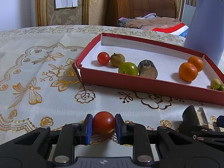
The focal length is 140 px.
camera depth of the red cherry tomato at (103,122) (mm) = 137
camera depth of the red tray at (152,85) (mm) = 216
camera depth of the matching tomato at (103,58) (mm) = 283
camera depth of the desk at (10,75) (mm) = 245
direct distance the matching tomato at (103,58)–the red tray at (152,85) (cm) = 12
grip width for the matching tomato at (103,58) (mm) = 25
